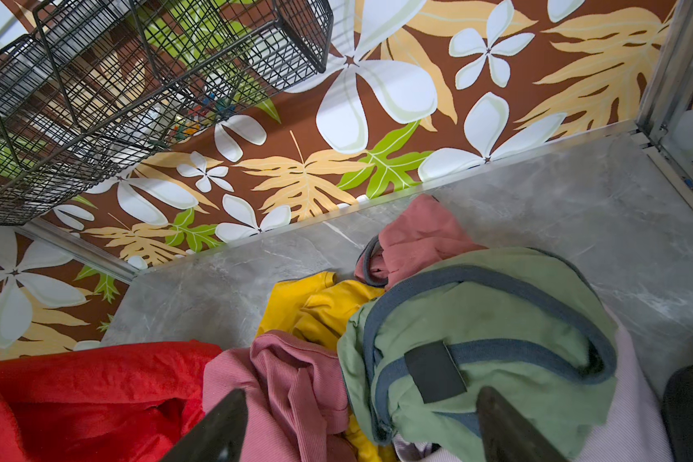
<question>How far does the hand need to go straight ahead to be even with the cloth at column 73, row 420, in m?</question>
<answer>about 0.142 m</answer>
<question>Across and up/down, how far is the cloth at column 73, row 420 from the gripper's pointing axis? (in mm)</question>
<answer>left: 328 mm, down: 225 mm</answer>
